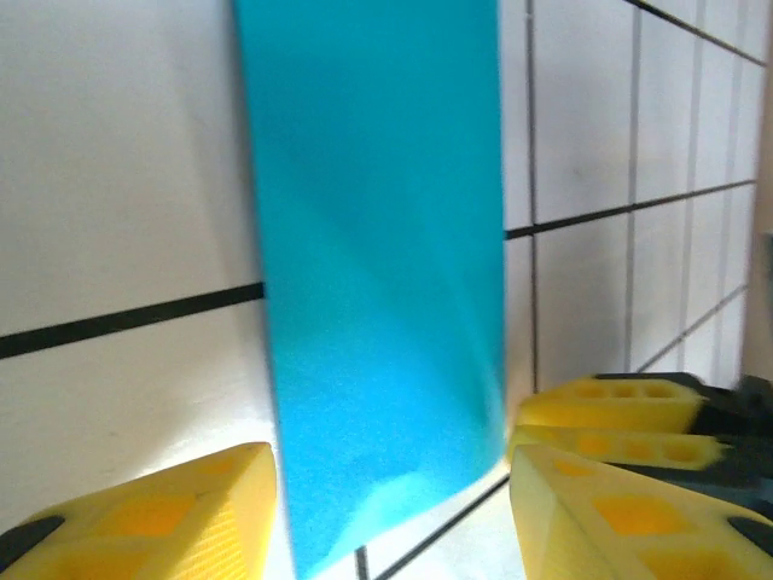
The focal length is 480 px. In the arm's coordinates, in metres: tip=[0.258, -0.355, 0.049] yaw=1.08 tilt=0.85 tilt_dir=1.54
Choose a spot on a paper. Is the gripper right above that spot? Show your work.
Paper: at (375, 96)
Spot straight below the gripper: (284, 416)
Offset right in the picture ≈ 0.029 m
Offset up in the picture ≈ 0.082 m
Picture right, in the arm's axes = (cos(yaw), sin(yaw)) = (cos(1.08), sin(1.08)) = (0.471, 0.882)
Picture up, in the arm's axes = (-sin(yaw), cos(yaw)) = (-0.882, 0.471)
Move = offset right × picture right + offset up × picture up = 0.029 × (0.471, 0.882) + 0.082 × (-0.882, 0.471) = (-0.059, 0.064) m
Target = tip + move = (0.258, -0.355) + (-0.059, 0.064) = (0.199, -0.291) m
Distance to move = √((-0.059)² + 0.064²) = 0.087 m
Lined up (within 0.02 m)? 0.087 ≥ 0.02, so no
